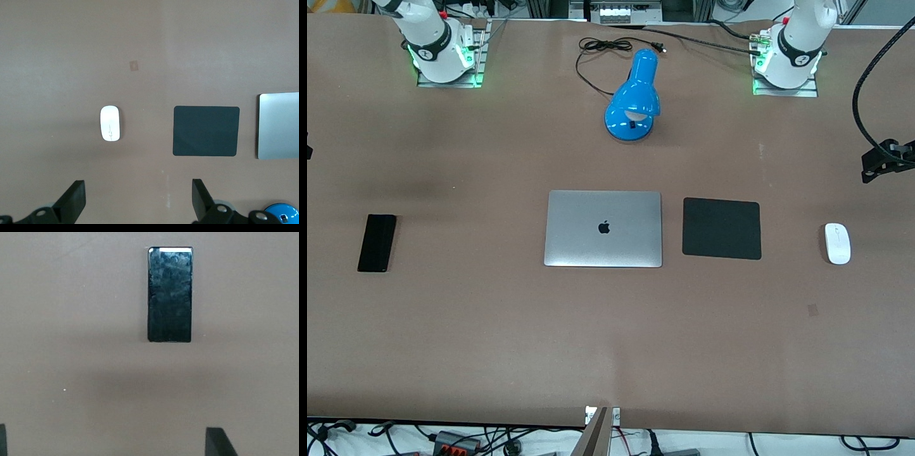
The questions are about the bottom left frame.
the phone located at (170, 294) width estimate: 2.9 in
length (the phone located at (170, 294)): 6.1 in
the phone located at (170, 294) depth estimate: 21.8 in
